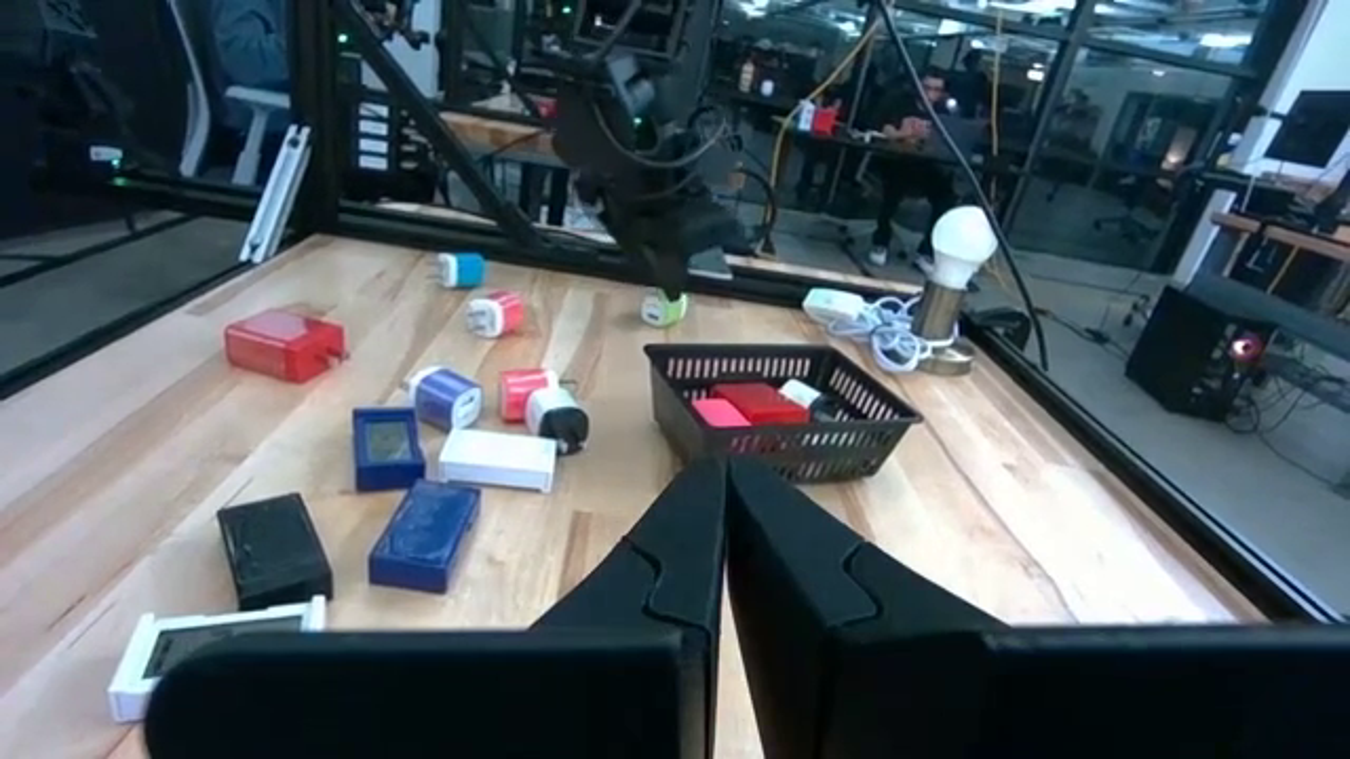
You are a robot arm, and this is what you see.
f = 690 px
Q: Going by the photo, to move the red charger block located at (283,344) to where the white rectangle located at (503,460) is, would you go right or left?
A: Right.
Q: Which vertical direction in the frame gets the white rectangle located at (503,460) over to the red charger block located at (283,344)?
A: Up.
